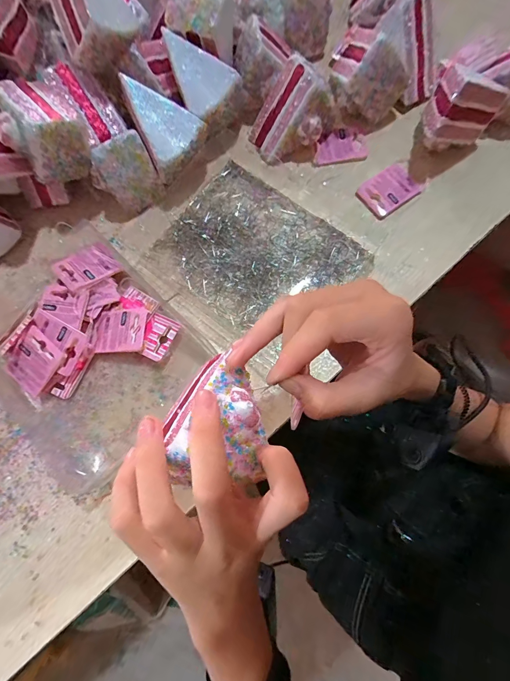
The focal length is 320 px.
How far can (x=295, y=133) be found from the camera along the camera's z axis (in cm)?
36.6

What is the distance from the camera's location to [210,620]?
18.2 centimetres

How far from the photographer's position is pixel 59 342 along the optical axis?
308 millimetres

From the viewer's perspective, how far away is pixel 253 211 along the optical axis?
0.373 m

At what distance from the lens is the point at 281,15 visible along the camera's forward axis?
0.374 metres

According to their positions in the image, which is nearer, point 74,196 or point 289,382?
point 289,382

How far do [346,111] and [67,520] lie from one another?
521 mm

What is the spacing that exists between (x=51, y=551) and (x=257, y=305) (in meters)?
0.305

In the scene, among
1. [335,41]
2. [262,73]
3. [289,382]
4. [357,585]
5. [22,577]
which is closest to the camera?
[289,382]

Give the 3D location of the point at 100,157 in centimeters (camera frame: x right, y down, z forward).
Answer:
(-14.9, -17.5, 33.0)

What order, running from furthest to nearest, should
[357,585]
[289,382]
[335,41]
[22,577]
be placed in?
1. [335,41]
2. [357,585]
3. [22,577]
4. [289,382]

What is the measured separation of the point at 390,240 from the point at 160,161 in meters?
0.250

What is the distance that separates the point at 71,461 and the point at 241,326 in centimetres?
21.2

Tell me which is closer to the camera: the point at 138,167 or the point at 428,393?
the point at 428,393

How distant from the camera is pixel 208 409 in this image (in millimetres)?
158

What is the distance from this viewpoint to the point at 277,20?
37.2 centimetres

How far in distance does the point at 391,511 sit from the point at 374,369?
0.244 metres

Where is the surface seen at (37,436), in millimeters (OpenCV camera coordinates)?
(-214, 96, 310)

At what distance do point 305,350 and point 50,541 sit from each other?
307 millimetres

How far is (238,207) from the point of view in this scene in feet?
1.219

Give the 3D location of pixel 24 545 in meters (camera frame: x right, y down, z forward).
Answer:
(-0.213, 0.191, 0.282)

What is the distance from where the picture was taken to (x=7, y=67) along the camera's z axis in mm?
356

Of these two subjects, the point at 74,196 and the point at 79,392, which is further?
the point at 74,196
